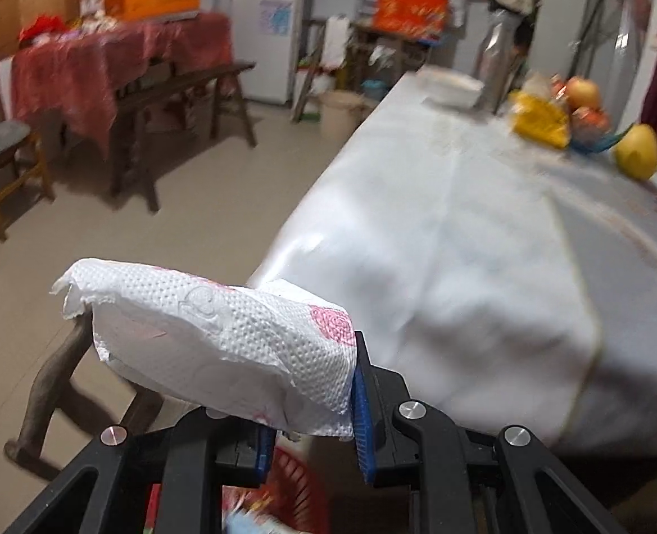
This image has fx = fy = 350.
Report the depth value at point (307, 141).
2098 mm
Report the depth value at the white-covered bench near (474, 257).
238 mm
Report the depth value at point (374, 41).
1970 mm
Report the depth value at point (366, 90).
2206 mm
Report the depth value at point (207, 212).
1447 mm
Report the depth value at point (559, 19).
1524 mm
